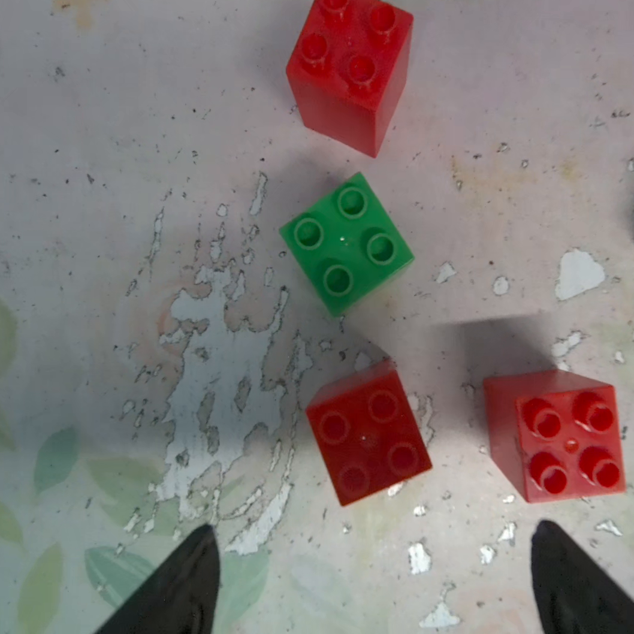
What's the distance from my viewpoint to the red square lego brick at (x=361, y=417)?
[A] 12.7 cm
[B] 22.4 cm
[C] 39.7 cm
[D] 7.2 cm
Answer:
A
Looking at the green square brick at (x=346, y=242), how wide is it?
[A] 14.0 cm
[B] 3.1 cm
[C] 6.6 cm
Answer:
B
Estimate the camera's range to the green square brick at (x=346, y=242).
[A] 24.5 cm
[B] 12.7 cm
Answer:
B
